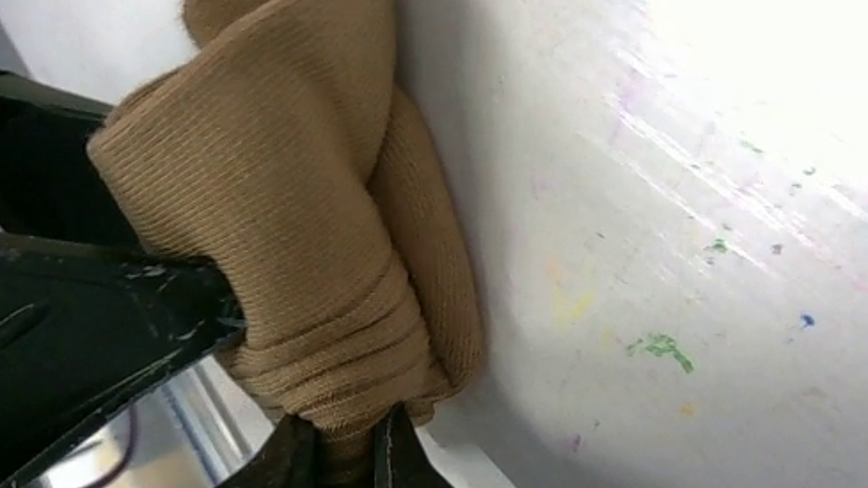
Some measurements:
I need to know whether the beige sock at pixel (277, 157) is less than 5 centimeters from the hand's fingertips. no
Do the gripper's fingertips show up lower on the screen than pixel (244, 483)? no
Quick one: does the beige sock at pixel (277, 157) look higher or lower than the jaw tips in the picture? higher
